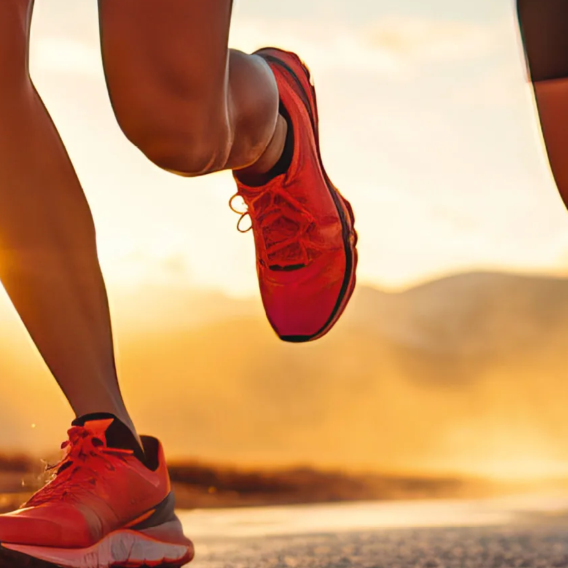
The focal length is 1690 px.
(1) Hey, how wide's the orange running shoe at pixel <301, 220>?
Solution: 0.11 m.
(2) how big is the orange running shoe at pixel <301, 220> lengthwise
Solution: 0.31 m.
